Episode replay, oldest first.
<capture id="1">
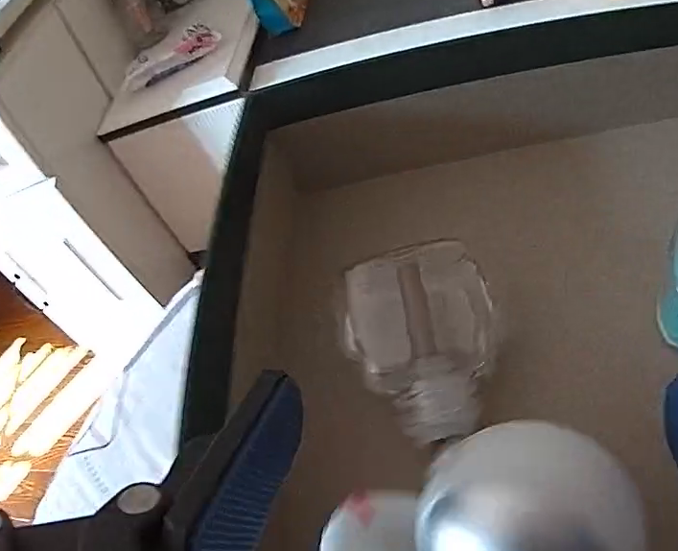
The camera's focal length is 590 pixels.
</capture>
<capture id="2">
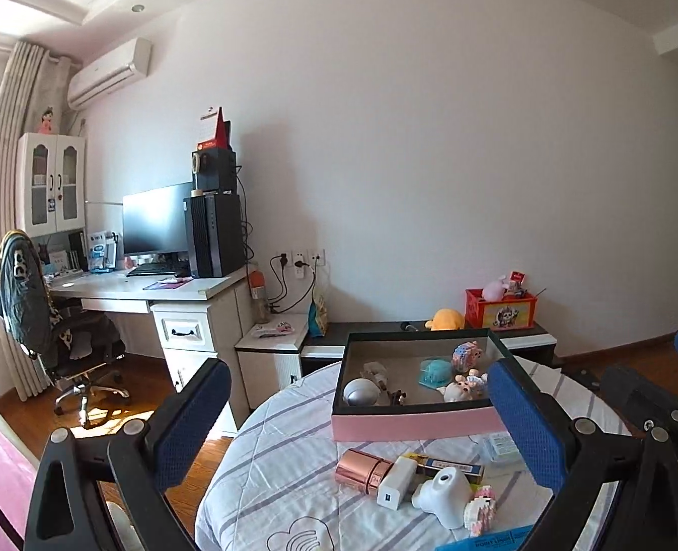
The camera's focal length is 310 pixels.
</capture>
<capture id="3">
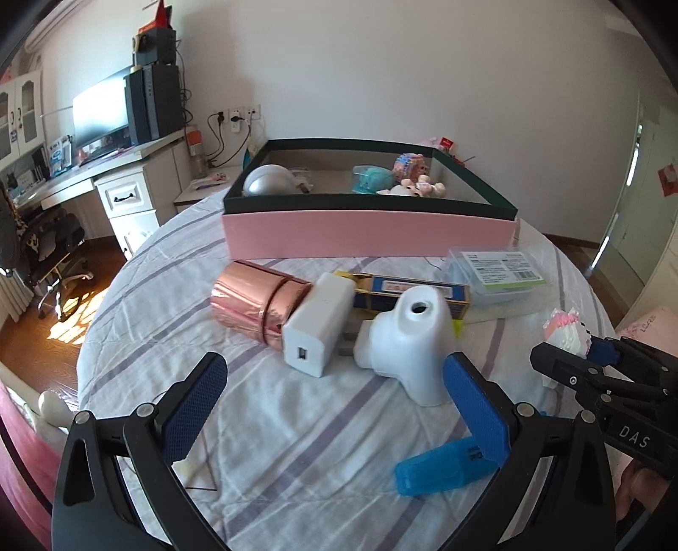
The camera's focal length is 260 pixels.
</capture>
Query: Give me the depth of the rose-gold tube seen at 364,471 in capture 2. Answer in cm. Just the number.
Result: 27.3
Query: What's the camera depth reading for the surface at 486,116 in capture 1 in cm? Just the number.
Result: 21.3
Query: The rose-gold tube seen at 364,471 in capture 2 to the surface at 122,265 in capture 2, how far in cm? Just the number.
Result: 205.3
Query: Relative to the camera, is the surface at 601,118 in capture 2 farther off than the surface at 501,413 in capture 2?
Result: yes
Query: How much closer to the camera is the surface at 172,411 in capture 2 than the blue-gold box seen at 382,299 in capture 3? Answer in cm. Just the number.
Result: 8.2
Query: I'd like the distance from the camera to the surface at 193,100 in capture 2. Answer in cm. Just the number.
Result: 148.9
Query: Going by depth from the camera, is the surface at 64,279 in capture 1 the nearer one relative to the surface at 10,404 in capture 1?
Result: yes
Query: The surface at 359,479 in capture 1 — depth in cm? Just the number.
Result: 16.6
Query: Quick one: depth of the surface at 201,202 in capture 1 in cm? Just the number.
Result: 112.3
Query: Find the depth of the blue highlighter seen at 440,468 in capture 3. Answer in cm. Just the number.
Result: 8.8
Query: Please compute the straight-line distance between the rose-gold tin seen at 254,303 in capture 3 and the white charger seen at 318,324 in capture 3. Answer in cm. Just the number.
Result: 3.8
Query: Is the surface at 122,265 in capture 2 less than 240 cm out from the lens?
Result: yes
